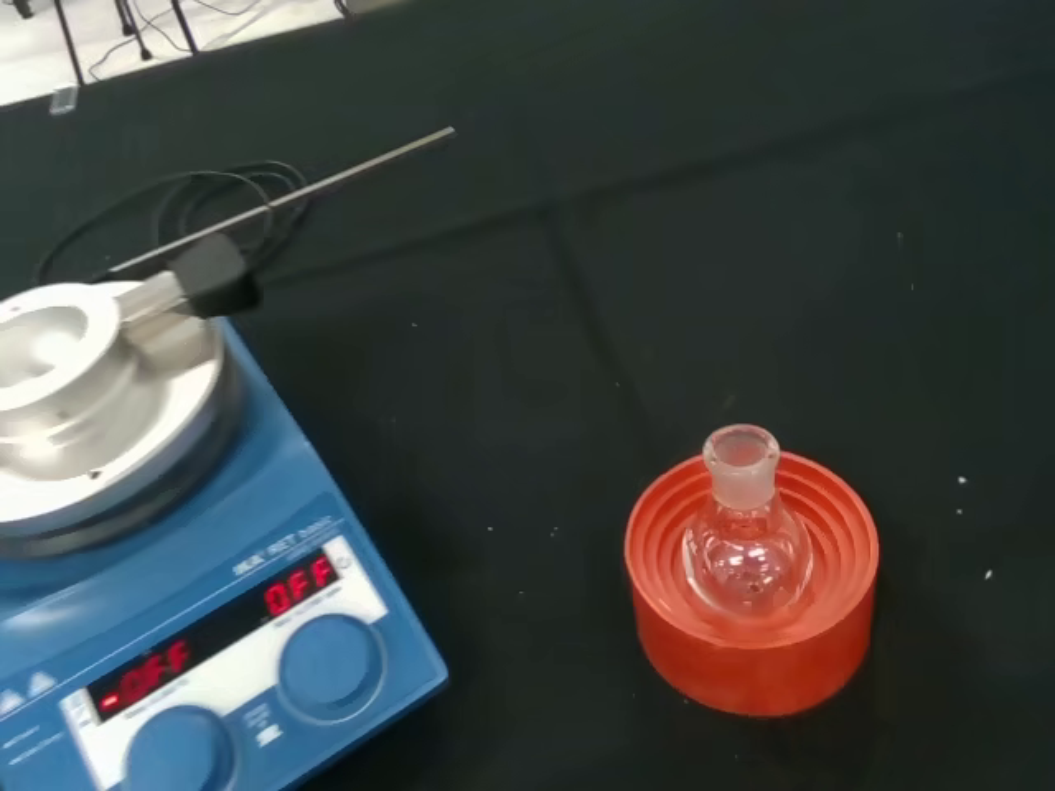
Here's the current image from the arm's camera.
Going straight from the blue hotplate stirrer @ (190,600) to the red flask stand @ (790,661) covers 23.2 cm.
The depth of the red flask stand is 36.0 cm.
